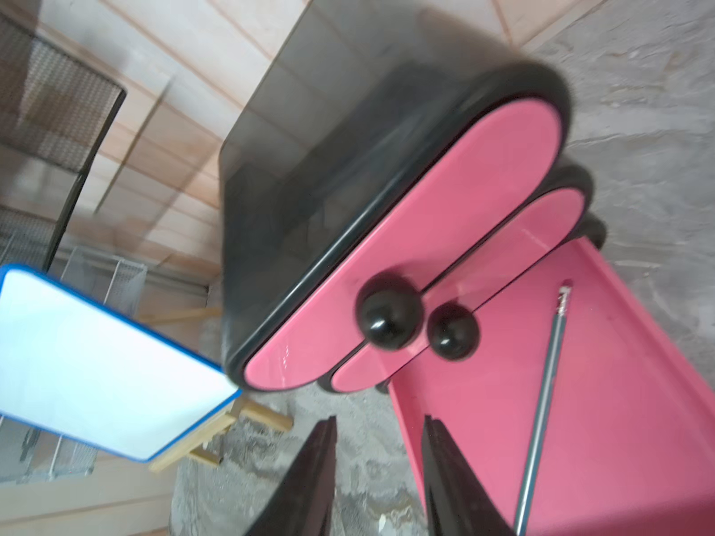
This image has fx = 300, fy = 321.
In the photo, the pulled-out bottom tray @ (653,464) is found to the right of the gripper.
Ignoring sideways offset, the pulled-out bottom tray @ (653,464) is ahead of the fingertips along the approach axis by 0.041 metres.
